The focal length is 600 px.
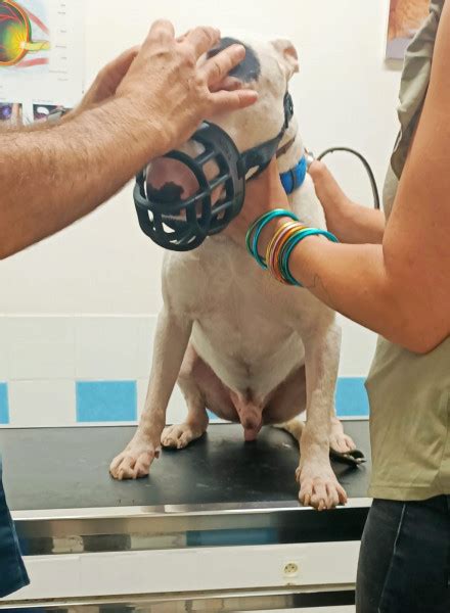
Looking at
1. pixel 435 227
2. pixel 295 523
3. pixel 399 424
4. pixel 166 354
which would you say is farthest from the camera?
pixel 166 354

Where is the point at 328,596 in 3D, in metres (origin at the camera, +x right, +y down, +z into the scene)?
(0.18, 0.52, 1.07)

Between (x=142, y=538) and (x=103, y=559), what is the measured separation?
7cm

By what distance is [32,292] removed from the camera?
1.80 meters

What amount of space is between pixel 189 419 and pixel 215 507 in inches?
16.9

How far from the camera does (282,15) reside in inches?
72.1

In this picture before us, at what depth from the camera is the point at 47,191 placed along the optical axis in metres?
0.62

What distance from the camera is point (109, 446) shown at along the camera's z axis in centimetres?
135

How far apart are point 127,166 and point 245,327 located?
0.58m

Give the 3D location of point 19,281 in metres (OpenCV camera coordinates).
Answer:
(-0.61, -0.07, 1.79)

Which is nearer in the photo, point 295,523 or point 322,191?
point 295,523

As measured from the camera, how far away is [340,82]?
74.4 inches

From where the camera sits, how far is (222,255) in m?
1.14

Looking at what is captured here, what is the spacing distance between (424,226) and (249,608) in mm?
771

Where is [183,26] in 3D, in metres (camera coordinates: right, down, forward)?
(-0.12, -0.84, 1.80)

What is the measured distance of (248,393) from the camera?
139cm

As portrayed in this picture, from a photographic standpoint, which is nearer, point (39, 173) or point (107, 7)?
point (39, 173)

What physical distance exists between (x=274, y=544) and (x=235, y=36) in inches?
33.6

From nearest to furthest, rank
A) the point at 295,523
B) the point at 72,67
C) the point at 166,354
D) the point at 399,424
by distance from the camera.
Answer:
the point at 399,424, the point at 295,523, the point at 166,354, the point at 72,67

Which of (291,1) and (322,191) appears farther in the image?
(291,1)

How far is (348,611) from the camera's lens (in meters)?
1.09

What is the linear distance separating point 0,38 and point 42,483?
1252 mm

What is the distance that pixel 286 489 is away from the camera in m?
1.11
